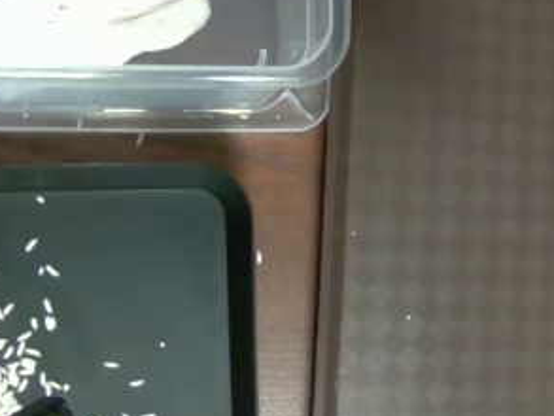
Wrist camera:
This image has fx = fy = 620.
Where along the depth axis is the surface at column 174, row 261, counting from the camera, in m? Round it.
The camera is 0.31m from the surface at column 174, row 261.
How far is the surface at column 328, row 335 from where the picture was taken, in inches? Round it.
Somewhere near 12in.
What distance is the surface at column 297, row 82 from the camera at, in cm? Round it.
Depth: 22cm.
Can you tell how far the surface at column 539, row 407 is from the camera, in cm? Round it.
Somewhere near 33cm.
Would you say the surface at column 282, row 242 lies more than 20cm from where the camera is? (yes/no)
Yes.
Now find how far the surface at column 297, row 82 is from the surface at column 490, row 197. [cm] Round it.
Best guess: 16cm.
